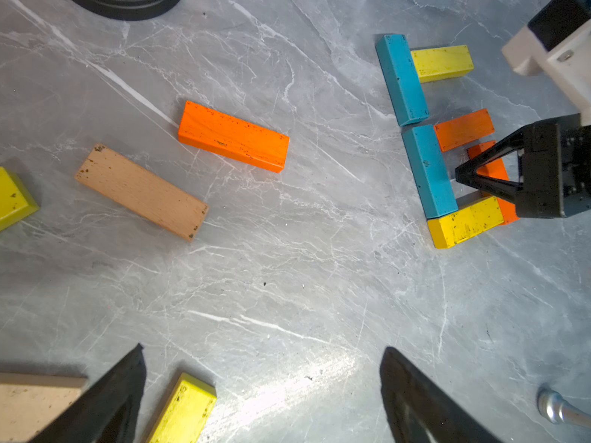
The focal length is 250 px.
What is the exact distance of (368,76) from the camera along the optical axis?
0.279 m

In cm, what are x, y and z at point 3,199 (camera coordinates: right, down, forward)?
(-18.4, -1.3, 13.7)

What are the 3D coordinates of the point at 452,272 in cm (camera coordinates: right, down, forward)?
(16.2, 5.0, 28.9)

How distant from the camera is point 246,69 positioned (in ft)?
0.740

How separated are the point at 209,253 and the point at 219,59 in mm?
161

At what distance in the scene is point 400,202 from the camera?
0.900 ft

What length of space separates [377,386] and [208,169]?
23.2cm

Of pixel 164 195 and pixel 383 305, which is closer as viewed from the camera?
pixel 164 195

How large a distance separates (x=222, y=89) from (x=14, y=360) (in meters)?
0.237

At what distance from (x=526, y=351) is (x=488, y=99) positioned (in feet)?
0.922

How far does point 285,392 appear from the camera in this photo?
0.672ft

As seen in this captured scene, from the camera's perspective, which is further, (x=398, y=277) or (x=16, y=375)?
(x=398, y=277)

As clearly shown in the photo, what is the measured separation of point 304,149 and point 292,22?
124 millimetres

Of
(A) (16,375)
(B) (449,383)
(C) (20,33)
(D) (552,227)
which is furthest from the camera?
(D) (552,227)

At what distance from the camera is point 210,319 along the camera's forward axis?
0.616 feet

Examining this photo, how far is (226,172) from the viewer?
207 mm

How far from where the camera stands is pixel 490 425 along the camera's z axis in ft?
0.929

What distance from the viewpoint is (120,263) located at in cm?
16.9

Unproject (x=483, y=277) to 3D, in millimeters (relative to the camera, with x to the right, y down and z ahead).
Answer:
(203, 57, 305)

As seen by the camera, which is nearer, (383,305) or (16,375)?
(16,375)

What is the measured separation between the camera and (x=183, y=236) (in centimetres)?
17.5

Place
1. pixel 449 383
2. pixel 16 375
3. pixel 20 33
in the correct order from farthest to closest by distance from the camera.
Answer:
pixel 449 383 → pixel 20 33 → pixel 16 375

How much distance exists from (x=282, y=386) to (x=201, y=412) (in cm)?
6.5
